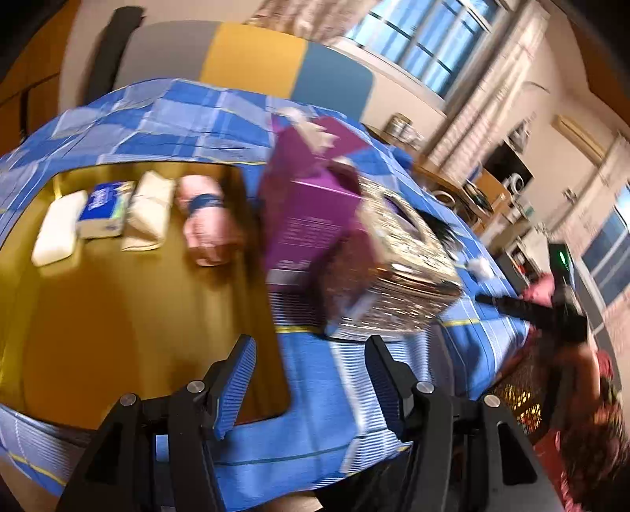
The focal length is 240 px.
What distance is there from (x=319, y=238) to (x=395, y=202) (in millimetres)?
123

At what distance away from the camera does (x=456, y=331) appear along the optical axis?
316 millimetres

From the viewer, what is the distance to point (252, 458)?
13.2 centimetres

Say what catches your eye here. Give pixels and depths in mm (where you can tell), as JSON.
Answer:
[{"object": "cream folded cloth", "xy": [149, 215], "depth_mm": 196}, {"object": "dark blue band", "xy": [205, 202]}, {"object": "blue plaid bedspread", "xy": [315, 394], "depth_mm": 180}, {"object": "blue-and-white tissue pack", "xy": [103, 211]}, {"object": "open purple cardboard box", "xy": [307, 213], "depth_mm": 168}, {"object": "glittery gold box", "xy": [398, 272], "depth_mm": 165}]

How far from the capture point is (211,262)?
0.211m

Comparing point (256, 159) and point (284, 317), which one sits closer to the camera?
point (284, 317)

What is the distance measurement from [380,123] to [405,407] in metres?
1.660

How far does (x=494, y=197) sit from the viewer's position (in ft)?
5.470

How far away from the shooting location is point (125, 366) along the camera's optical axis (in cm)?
13.4

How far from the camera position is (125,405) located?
0.057 meters

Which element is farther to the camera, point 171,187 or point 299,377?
point 171,187

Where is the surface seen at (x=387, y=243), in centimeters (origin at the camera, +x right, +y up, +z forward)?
(5.9, 2.3, 17.5)

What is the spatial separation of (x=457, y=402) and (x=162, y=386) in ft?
0.593

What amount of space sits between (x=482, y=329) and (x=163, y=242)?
0.510m

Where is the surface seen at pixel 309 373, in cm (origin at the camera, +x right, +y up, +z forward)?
(0.0, -8.2, 19.1)

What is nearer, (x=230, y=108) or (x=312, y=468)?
(x=312, y=468)

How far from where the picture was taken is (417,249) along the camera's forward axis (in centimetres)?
18.8

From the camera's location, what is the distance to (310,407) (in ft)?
0.559
